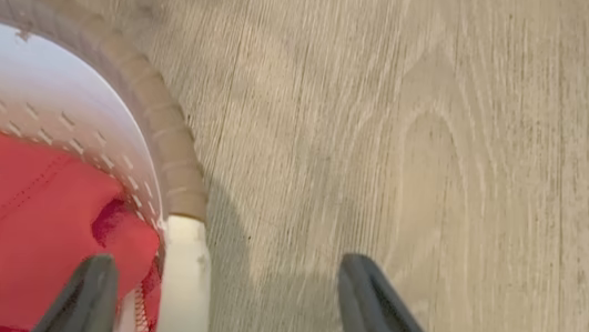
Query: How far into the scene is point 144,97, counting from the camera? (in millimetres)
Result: 135mm
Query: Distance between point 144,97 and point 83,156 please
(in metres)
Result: 0.066m
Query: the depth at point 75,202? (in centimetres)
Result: 17.7cm
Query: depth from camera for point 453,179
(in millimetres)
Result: 305mm
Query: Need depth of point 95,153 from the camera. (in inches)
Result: 7.2in
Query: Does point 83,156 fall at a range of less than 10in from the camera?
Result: Yes
